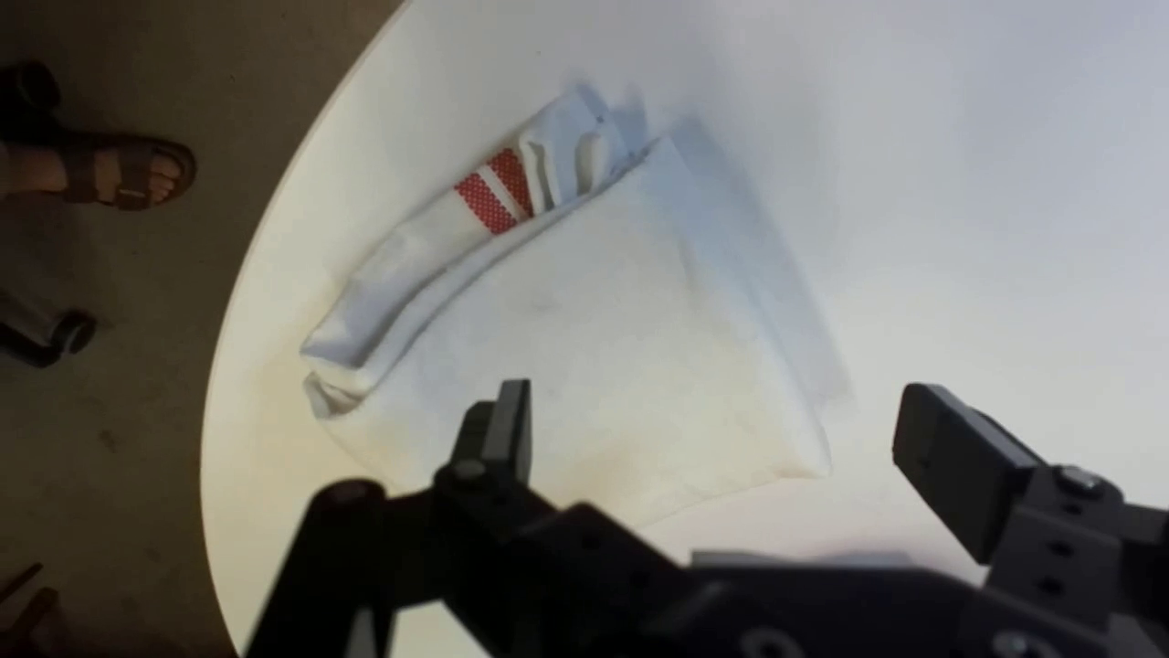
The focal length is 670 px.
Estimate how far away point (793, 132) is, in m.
0.246
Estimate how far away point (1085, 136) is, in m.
0.243
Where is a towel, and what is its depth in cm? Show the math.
Pixel: (603, 302)
Edge pixels: (312, 402), (767, 280)
Size in pixels = √((767 − 312)² + (402 − 280)²) = 471 px
Physical size ≈ 20.9 cm
Distance from the camera = focal length × physical size / size in pixels = 670 × 20.9 / 471 = 29.7 cm
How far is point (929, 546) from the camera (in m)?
0.344
